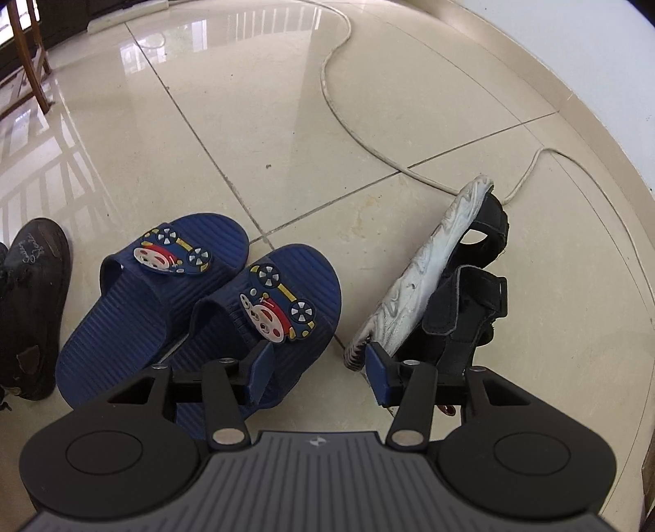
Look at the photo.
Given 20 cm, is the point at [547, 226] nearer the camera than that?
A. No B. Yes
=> A. No
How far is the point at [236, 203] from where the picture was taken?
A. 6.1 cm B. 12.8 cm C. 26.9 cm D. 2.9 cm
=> C. 26.9 cm
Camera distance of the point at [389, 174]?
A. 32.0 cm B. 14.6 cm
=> A. 32.0 cm
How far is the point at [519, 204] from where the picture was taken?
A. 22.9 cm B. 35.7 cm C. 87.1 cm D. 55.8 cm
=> B. 35.7 cm
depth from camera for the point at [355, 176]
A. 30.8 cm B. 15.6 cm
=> A. 30.8 cm
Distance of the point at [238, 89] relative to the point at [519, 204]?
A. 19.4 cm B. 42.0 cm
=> B. 42.0 cm
